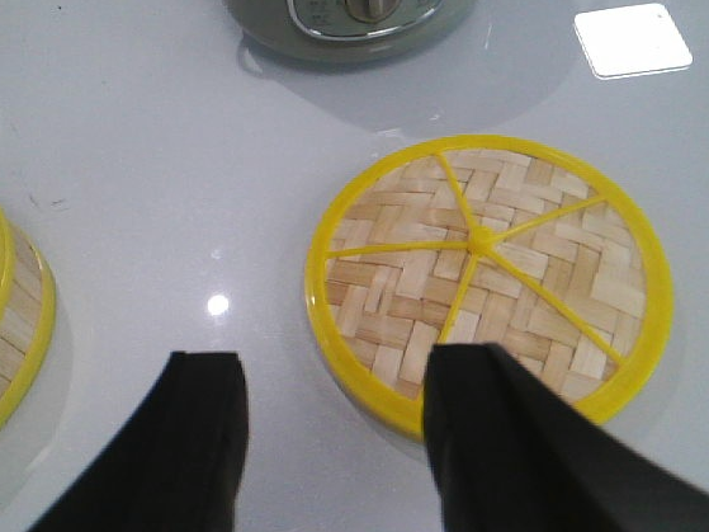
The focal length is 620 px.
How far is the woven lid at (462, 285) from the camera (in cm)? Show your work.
Actual size ~ 21.9 cm
Edges: (306, 299), (669, 267)
Apparent size = sqrt((669 - 306)**2 + (299 - 267)**2) = 364 px
Distance = focal length * actual size / apparent size = 620 * 21.9 / 364 = 37.3 cm
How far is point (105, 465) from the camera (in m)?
0.08
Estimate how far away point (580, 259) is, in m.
0.37
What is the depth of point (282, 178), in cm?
48.2
